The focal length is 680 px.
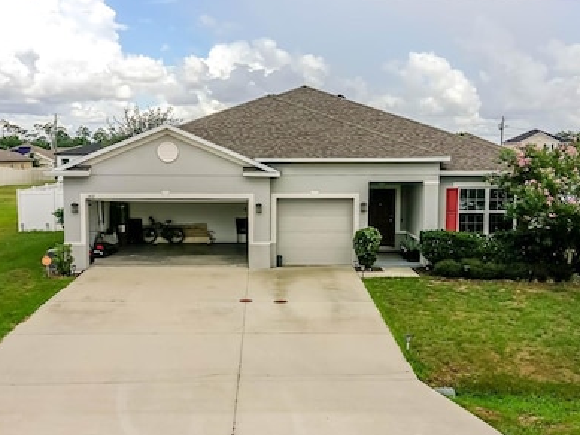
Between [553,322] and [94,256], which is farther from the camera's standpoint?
[94,256]

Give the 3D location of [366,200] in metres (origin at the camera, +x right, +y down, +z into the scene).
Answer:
(2.12, -0.48, 18.95)

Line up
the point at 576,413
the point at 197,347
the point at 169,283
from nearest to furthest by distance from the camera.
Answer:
the point at 576,413 < the point at 197,347 < the point at 169,283

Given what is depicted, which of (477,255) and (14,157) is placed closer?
(477,255)

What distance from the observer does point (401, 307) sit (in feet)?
47.0

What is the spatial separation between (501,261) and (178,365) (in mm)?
9835

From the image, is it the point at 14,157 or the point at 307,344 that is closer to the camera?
the point at 307,344

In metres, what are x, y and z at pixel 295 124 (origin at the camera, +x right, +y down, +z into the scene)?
(0.19, -2.92, 21.47)

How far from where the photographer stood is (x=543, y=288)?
16.2 m

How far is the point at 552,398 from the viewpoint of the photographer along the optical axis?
32.9 ft

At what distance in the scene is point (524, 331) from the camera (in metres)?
12.8

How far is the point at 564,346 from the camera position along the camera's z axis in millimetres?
11982

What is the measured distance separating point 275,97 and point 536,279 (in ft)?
37.7

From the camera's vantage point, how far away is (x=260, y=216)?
18.5 metres

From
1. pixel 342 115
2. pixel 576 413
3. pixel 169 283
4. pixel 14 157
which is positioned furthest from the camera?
pixel 14 157

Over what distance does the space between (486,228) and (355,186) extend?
13.6ft

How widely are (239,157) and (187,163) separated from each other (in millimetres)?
1420

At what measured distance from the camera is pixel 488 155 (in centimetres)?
2056

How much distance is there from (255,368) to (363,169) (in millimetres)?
9330

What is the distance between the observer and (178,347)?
1174 cm

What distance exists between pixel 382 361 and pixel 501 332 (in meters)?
2.90

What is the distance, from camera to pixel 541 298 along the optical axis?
15163 mm

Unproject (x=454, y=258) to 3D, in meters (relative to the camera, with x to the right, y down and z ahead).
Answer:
(4.29, 1.07, 17.68)
